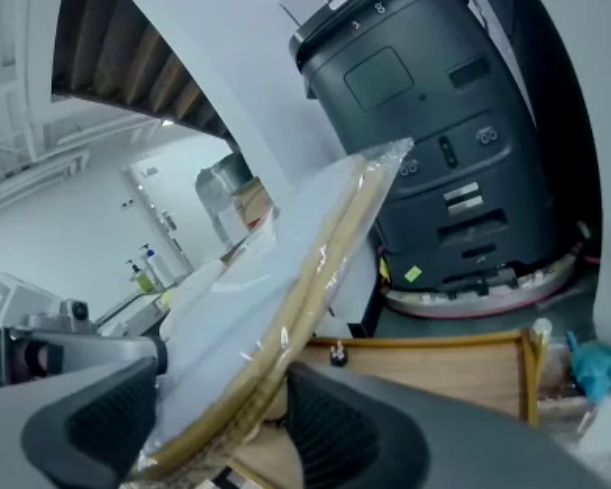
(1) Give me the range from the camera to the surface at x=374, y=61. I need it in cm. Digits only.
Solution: 56.1
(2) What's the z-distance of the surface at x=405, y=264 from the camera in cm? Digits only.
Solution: 82.1
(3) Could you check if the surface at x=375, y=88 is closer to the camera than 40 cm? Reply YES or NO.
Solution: NO
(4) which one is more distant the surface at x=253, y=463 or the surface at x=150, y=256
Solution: surface at x=150, y=256
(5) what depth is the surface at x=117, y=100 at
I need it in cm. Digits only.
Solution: 154.0
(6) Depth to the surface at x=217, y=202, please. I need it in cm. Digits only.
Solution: 188.9
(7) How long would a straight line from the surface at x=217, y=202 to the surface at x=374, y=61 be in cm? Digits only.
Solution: 162.6
